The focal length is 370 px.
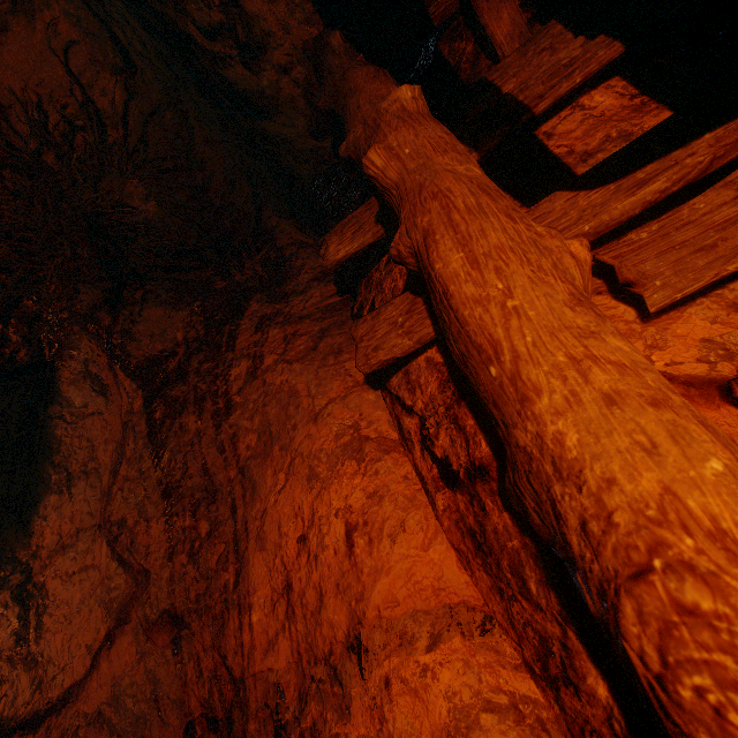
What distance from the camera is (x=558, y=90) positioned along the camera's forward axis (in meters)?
1.48

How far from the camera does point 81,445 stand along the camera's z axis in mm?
2961

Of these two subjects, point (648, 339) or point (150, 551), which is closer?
point (648, 339)

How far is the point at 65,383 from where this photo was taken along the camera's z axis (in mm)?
3037

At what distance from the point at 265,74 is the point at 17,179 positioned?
5.43 ft

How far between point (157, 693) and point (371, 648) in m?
1.46

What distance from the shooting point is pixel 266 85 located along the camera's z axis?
2.56 meters

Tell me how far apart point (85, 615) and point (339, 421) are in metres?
2.23

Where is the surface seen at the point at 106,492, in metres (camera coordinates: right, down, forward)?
(-1.85, 0.88, 2.61)

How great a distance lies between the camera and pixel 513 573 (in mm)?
1001

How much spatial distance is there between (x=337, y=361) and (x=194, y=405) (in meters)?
1.06

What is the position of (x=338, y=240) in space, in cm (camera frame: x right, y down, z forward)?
(-15, -64, 185)

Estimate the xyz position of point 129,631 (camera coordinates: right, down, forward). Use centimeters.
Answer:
(-131, 143, 202)

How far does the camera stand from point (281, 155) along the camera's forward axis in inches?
120

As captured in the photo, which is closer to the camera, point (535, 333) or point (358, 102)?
point (535, 333)

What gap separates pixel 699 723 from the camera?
387mm

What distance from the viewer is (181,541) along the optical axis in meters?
2.04

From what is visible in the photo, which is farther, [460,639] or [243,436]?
[243,436]

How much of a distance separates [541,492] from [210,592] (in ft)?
5.89

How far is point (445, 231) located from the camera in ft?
3.06

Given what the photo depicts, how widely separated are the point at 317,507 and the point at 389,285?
109 cm

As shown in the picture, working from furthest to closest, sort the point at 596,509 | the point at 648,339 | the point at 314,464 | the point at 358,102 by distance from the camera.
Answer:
the point at 358,102
the point at 314,464
the point at 648,339
the point at 596,509

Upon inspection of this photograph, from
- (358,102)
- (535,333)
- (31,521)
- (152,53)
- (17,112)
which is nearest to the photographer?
(535,333)
